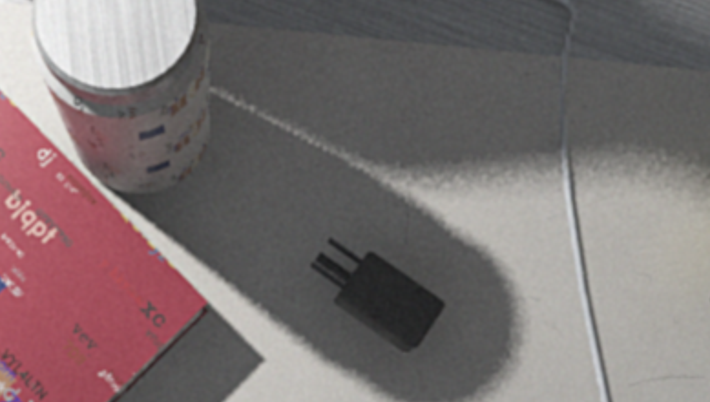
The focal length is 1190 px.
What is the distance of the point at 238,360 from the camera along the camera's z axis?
509 millimetres

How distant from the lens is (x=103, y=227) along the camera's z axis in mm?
481

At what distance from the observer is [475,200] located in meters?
0.536

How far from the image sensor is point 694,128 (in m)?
0.555
